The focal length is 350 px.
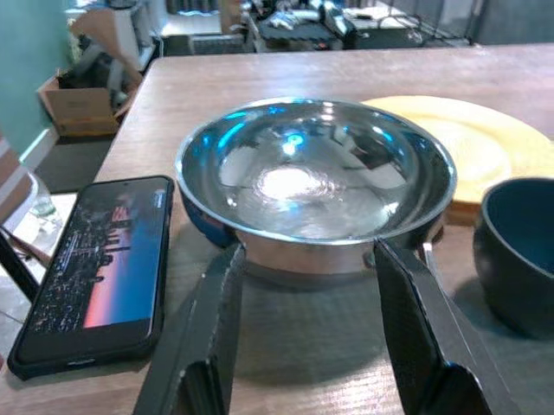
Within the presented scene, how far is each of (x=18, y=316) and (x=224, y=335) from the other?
1154 millimetres

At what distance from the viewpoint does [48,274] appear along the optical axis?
229mm

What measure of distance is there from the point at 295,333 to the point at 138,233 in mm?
135

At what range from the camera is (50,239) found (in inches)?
44.11

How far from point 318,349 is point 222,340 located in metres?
0.146

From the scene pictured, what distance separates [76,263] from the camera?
0.236m

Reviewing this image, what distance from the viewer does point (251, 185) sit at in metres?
0.272

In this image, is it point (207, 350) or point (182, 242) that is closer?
point (207, 350)

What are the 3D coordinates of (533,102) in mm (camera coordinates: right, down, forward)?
(346, -141, 479)

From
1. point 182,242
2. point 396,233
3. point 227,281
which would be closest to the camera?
point 227,281

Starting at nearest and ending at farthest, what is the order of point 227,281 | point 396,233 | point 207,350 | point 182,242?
point 207,350, point 227,281, point 396,233, point 182,242

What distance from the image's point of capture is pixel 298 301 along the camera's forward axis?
0.755ft

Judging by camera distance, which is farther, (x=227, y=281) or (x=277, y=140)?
(x=277, y=140)

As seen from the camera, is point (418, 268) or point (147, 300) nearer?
point (418, 268)

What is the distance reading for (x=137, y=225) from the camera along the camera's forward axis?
0.871 feet

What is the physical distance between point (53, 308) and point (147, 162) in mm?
173

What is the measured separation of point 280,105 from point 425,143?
0.116m

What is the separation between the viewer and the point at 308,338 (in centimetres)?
21.0

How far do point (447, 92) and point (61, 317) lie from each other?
1.749 ft

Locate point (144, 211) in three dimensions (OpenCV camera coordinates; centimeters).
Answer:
(-10.8, 0.4, 27.8)

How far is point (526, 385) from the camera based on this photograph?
0.189 meters

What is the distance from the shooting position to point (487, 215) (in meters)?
0.219

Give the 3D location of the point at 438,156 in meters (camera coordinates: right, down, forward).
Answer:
(0.108, -0.033, 0.240)
